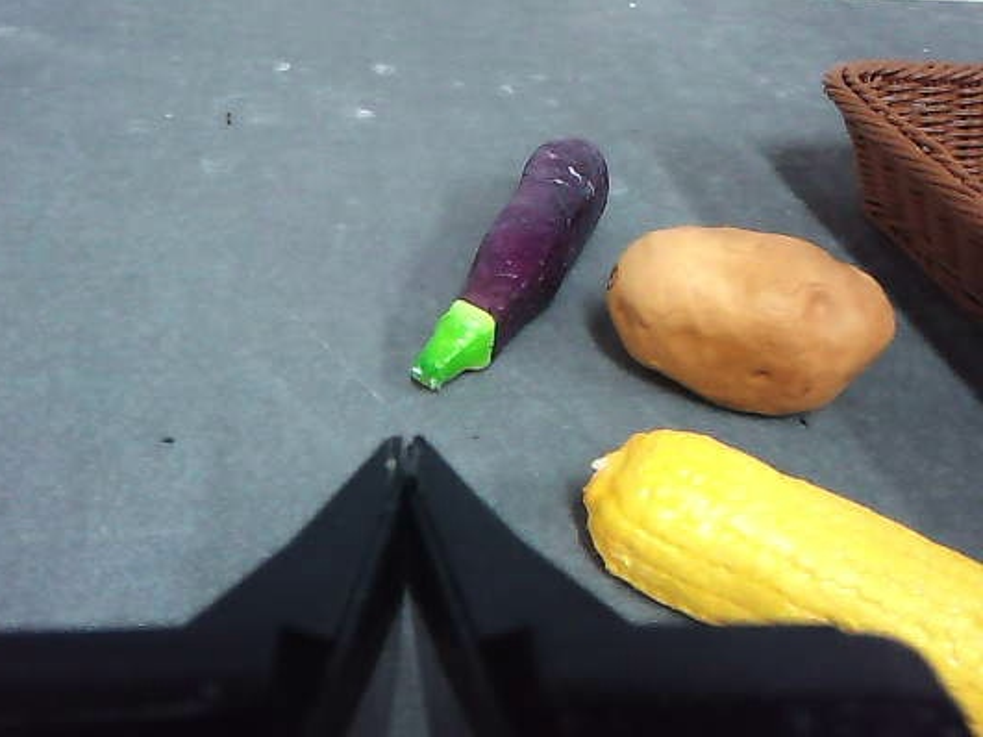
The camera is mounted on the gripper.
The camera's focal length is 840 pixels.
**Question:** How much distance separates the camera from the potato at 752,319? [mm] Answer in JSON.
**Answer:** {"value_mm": 271}

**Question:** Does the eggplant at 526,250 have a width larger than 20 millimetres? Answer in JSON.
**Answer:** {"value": true}

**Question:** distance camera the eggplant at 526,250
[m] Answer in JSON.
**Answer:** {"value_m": 0.320}

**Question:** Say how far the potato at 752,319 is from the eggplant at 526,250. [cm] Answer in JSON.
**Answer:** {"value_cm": 8.5}

